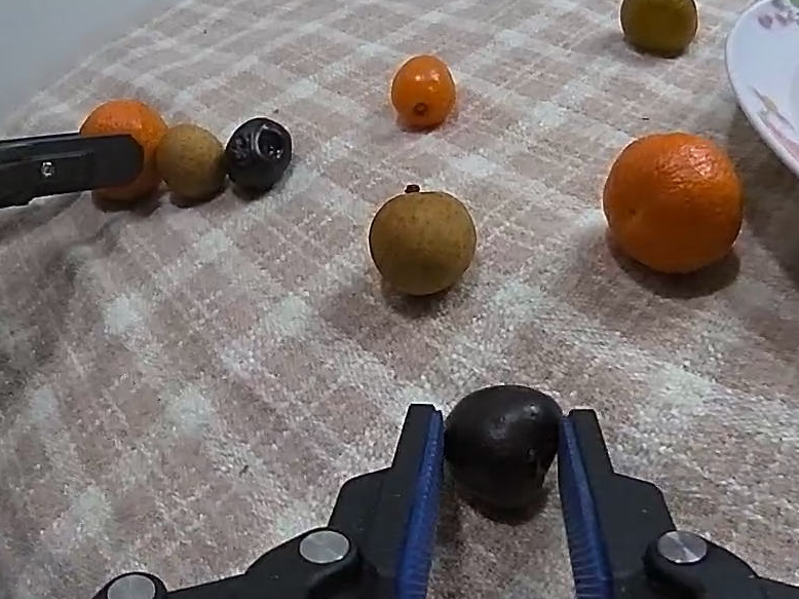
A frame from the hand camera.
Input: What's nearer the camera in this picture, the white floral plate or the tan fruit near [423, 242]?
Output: the tan fruit
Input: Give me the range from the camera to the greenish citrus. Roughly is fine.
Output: 0.24 meters
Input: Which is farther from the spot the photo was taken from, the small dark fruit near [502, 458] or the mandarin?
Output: the mandarin
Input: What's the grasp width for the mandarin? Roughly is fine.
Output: 0.04 meters
